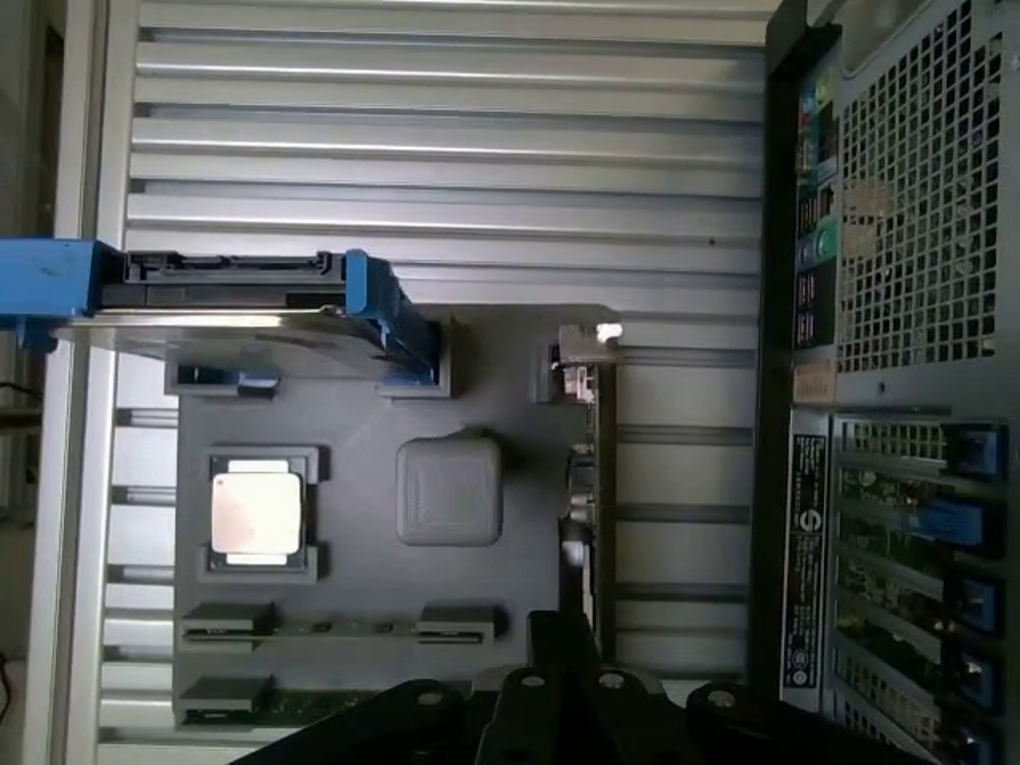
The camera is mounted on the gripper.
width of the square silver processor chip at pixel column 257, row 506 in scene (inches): 1.6
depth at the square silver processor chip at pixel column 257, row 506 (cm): 29.5
